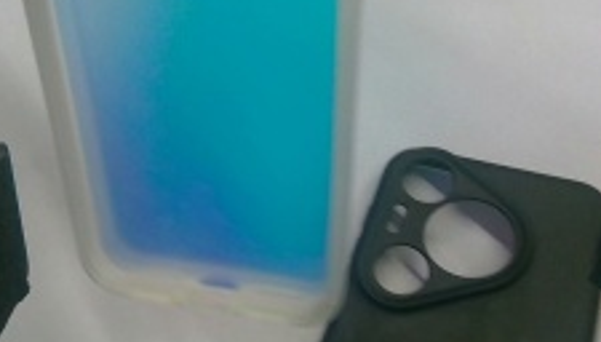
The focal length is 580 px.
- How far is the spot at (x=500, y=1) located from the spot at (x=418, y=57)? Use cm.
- 5 cm
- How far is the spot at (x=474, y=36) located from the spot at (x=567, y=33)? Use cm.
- 4 cm
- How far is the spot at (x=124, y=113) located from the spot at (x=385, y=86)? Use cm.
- 14 cm
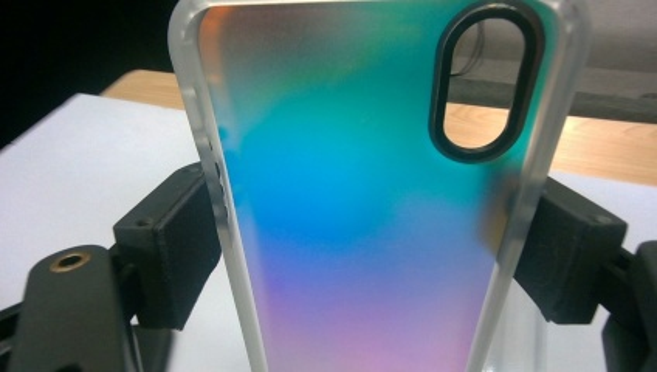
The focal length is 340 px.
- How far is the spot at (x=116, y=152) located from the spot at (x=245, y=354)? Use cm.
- 33 cm
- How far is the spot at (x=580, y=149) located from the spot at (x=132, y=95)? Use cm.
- 63 cm
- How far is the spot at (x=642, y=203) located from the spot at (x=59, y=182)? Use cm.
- 60 cm
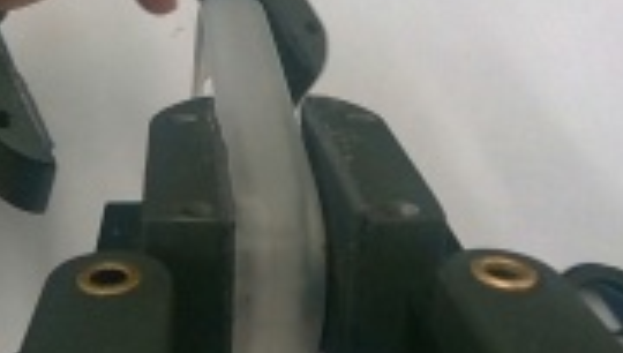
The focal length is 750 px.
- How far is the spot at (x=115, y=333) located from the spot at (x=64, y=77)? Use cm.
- 36 cm
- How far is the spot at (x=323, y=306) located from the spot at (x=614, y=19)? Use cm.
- 29 cm
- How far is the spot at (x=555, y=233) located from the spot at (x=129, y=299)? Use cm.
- 23 cm
